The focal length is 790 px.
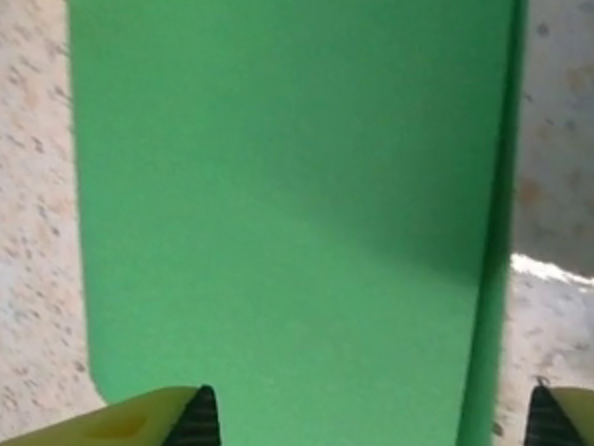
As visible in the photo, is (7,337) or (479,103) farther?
(7,337)

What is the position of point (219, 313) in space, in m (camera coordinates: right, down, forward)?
(-0.015, 0.017, 0.156)

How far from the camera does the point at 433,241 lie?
112 mm

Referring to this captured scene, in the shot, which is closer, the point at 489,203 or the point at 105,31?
the point at 489,203

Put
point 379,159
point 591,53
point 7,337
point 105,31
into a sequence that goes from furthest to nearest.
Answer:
point 7,337
point 105,31
point 379,159
point 591,53

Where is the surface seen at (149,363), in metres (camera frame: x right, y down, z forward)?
(-0.033, 0.031, 0.182)

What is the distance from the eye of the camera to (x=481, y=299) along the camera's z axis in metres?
0.109

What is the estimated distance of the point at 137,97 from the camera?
5.95 inches

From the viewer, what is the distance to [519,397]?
0.362 feet

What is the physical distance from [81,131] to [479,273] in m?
0.098

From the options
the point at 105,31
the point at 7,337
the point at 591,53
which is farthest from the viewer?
the point at 7,337

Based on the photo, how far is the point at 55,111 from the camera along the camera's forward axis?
0.175 m

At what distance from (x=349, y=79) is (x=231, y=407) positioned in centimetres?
8.0

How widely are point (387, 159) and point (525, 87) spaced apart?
2.6 centimetres

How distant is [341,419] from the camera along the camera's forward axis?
0.461 feet

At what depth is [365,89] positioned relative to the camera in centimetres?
11.1

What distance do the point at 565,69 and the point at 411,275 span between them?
41 mm

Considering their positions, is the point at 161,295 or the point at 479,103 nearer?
the point at 479,103

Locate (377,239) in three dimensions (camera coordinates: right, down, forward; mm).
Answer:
(12, 2, 119)

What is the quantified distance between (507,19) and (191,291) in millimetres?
92

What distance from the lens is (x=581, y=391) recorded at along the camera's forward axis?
8.6 centimetres

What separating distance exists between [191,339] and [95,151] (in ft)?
0.145

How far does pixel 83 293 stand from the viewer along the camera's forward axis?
0.638 feet
